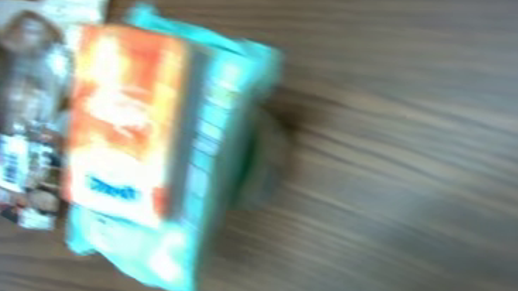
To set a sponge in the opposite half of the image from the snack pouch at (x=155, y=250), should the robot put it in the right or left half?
Right
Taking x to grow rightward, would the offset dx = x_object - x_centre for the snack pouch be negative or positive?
Negative
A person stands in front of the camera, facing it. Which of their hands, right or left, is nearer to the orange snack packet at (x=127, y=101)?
Right
